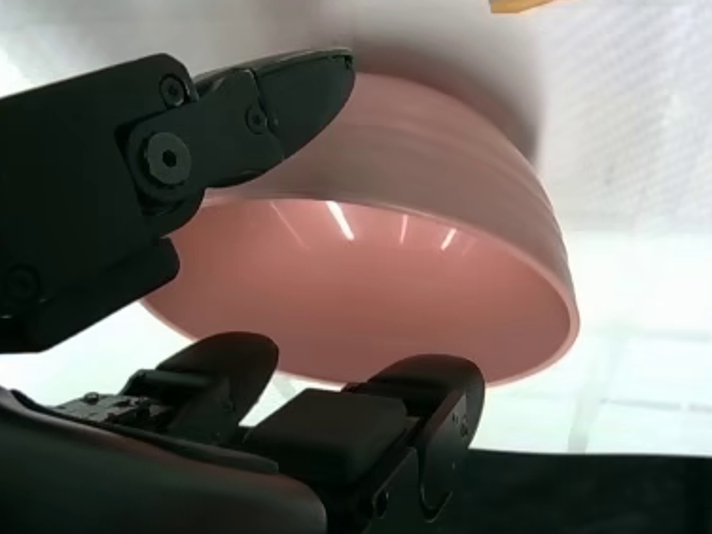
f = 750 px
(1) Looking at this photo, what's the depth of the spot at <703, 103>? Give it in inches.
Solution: 7.9 inches
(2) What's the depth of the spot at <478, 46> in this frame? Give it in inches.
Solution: 7.7 inches
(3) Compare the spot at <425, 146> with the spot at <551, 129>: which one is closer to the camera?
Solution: the spot at <425, 146>
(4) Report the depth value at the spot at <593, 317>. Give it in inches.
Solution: 12.6 inches
